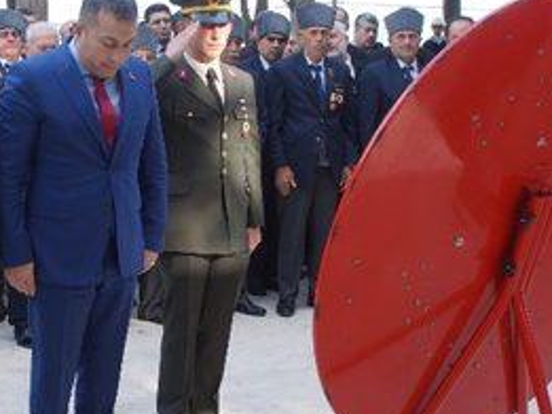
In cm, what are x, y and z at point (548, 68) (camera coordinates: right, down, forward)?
(51, -26, 218)

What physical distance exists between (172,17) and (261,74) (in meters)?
2.84

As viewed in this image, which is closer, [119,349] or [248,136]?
[119,349]

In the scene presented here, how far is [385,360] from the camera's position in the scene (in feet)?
7.38

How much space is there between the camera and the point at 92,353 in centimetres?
416

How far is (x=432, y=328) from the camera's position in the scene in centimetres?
231

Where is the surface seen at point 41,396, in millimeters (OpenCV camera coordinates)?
(-849, 688, 4010)

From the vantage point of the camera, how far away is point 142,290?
7.59 m

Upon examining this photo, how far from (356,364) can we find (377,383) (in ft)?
0.36

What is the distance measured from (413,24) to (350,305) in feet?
21.0

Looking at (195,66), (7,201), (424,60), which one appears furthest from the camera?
(424,60)

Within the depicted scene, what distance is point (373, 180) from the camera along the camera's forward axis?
2.01 meters

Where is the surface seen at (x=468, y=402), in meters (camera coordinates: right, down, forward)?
(0.42, 0.43, 2.56)

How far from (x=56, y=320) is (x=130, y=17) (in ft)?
3.61

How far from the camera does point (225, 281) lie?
15.9 feet

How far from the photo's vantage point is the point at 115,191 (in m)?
3.95

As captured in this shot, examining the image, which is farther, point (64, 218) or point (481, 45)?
point (64, 218)

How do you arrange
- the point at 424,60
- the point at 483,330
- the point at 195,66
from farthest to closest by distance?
1. the point at 424,60
2. the point at 195,66
3. the point at 483,330

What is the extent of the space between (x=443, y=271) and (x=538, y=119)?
345 mm

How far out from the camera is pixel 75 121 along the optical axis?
3.83 m

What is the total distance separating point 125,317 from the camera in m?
4.17

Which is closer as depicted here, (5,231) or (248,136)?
(5,231)

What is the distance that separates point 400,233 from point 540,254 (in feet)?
1.41
